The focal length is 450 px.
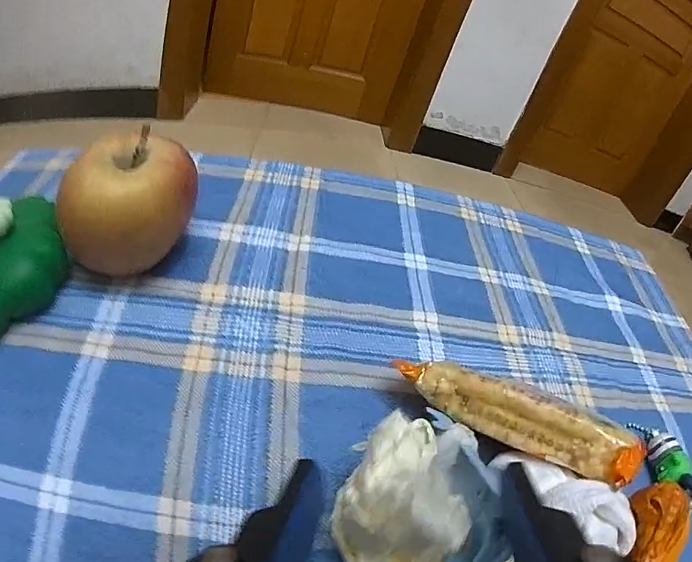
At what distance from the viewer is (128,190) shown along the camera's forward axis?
0.569 feet

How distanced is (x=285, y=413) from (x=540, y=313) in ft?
0.537

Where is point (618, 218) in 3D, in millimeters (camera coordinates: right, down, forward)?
(1271, -348, 1856)

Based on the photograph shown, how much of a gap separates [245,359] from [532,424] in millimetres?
117

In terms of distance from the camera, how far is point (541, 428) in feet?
0.463

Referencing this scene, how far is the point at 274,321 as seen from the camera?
0.201m

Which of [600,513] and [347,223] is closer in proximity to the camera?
[600,513]

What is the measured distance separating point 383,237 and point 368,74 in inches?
64.19

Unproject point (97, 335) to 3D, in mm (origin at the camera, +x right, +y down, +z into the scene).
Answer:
(-110, 19, 176)

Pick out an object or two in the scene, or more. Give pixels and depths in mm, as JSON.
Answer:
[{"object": "orange bag", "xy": [663, 524], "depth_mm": 113}, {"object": "crumpled white plastic bag", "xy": [414, 530], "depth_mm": 103}, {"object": "blue plaid tablecloth", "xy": [202, 427], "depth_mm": 156}, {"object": "white wad", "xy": [598, 508], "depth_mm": 113}, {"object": "apple", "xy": [128, 208], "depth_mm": 174}, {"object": "long corn snack pack", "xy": [524, 421], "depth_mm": 145}]

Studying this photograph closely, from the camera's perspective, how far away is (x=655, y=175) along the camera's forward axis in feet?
6.041

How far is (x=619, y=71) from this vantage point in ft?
5.224

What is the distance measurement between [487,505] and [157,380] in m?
0.131

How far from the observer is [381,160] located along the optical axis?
5.221 ft

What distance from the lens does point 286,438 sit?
160mm

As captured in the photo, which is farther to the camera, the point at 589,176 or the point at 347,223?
the point at 589,176

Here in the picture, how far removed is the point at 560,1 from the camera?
4.080 ft
